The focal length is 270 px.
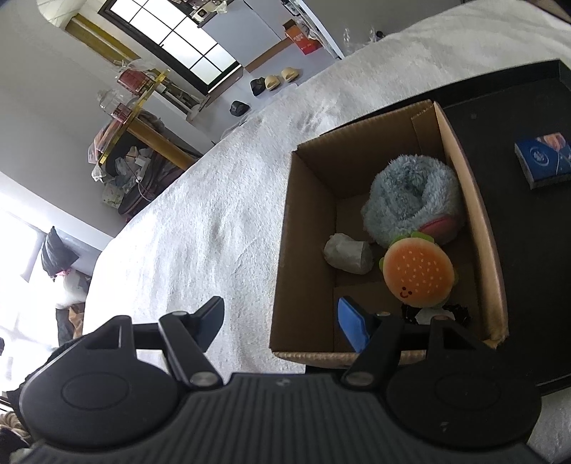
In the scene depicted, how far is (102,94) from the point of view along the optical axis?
831 millimetres

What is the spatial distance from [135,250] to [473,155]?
0.80 metres

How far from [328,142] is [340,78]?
1.003ft

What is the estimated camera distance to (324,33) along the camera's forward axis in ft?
3.67

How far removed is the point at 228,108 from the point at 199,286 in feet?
6.36

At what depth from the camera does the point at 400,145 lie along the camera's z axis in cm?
21.1

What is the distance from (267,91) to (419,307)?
1816 millimetres

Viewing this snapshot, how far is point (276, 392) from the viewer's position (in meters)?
0.06

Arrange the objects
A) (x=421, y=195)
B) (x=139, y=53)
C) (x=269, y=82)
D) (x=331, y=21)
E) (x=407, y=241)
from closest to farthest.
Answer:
(x=407, y=241), (x=421, y=195), (x=331, y=21), (x=269, y=82), (x=139, y=53)

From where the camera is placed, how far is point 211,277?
0.41 meters

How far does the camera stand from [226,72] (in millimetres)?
2450

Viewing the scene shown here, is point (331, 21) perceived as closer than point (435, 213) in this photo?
No

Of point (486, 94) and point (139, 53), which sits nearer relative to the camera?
point (486, 94)

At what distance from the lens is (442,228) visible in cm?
16.7

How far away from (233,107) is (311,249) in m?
1.79

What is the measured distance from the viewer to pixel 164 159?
1.26m

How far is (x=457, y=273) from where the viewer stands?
0.18 m

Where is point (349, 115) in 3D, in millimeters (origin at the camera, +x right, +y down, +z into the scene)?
(104, -189, 372)

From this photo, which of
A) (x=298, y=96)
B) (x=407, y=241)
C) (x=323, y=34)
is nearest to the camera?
(x=407, y=241)

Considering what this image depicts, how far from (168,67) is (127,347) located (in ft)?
10.20

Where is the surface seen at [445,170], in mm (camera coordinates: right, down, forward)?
(122, -51, 168)

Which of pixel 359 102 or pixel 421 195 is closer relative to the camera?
pixel 421 195

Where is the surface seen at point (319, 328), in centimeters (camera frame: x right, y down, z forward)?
(3.0, 7.4, 20.9)
